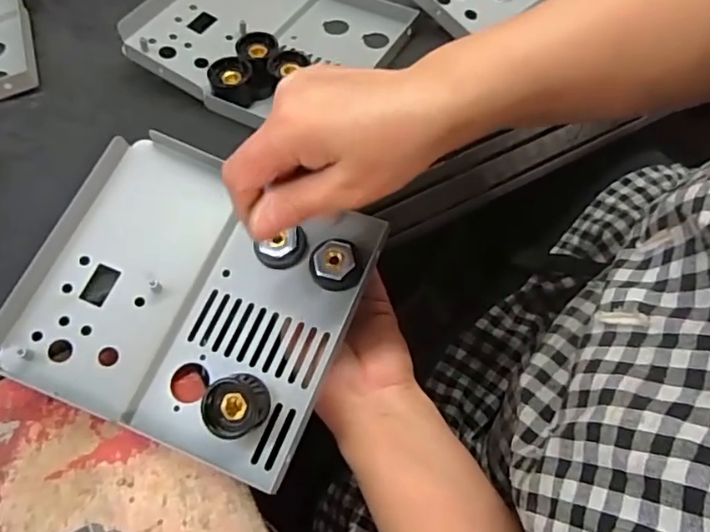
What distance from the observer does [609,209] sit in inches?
19.07

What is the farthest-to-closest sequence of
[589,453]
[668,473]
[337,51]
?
[337,51] → [589,453] → [668,473]

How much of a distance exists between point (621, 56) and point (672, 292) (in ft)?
0.393

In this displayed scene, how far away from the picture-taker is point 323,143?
0.246 metres

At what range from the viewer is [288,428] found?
11.82 inches

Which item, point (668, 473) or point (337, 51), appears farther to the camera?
point (337, 51)

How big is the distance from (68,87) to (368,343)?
0.959ft

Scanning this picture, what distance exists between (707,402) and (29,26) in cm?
51.4

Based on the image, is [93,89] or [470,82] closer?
[470,82]

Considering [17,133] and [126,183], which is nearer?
[126,183]

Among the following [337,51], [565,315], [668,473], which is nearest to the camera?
[668,473]

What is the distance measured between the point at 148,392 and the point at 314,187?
152 millimetres

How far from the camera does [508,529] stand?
0.278 metres

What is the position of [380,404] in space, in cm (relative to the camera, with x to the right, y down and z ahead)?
(1.4, 7.5, 31.3)

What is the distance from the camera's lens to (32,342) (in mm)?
313

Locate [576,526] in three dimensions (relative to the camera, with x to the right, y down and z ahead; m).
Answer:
(0.081, 0.095, 0.208)

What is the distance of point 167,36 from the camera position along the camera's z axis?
0.422m

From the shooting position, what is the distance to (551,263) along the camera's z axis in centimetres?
49.1

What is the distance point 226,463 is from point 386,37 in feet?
1.089

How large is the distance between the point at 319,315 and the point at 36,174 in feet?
0.664

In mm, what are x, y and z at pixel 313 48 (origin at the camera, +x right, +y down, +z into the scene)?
(-32, -167, 440)

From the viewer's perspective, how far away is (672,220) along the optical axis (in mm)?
250

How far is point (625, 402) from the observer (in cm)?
21.6
